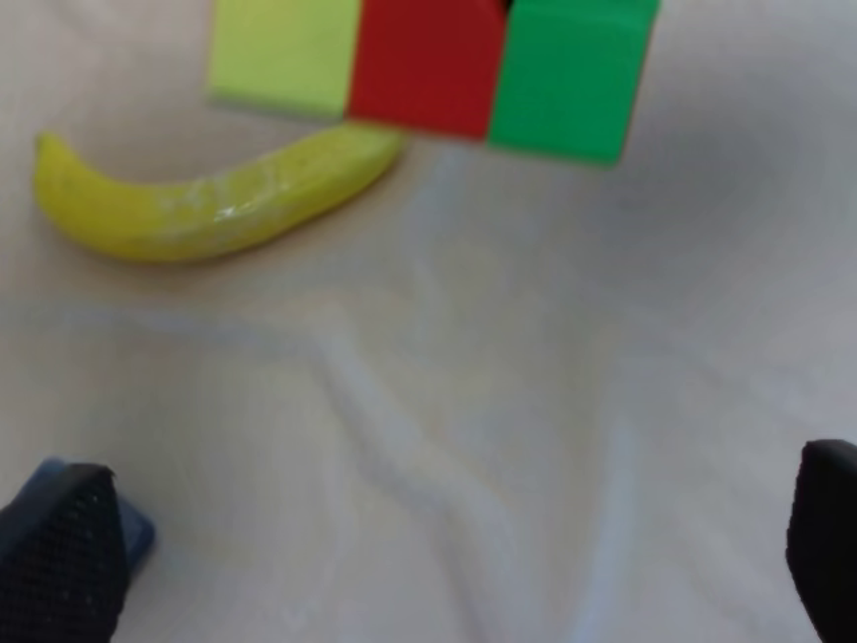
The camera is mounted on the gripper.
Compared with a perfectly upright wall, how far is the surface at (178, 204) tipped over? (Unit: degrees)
88
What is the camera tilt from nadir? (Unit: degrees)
19
